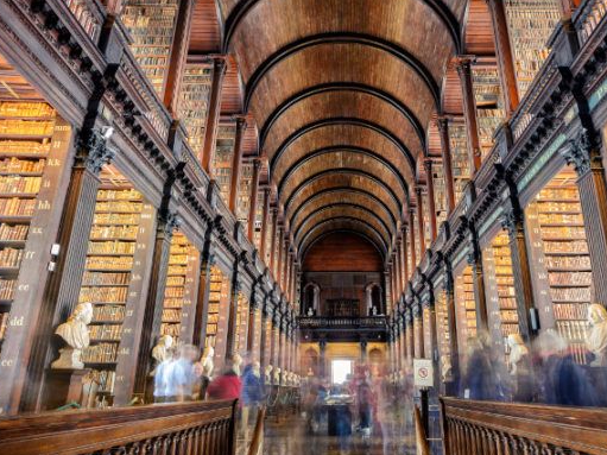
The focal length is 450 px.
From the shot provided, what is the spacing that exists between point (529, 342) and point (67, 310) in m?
5.65

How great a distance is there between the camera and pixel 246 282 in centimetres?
1246

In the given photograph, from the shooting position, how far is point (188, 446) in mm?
3188

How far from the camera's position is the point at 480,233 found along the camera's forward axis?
27.2 ft

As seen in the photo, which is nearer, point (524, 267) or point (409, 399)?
point (524, 267)

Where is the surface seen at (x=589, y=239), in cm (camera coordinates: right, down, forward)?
(306, 13, 447)

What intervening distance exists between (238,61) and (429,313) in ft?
28.5

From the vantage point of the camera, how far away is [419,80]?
41.7 ft

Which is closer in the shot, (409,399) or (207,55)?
(207,55)

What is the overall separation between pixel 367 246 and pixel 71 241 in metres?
23.1

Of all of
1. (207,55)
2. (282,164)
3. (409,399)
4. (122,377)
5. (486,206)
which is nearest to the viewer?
(122,377)

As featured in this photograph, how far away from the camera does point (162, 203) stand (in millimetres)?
7121

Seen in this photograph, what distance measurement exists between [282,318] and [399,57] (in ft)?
36.7

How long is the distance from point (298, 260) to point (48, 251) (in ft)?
68.0

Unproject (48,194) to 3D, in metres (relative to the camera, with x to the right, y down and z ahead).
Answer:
(-2.52, -0.34, 4.77)

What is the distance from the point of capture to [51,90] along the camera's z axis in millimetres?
4580

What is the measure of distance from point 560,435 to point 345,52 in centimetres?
1319

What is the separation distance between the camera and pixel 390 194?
67.4 feet

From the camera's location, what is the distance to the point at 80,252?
16.2ft

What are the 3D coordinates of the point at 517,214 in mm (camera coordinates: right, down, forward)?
(3294, -202, 6549)

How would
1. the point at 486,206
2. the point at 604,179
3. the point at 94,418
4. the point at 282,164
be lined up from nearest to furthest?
the point at 94,418, the point at 604,179, the point at 486,206, the point at 282,164

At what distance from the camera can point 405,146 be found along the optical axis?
644 inches
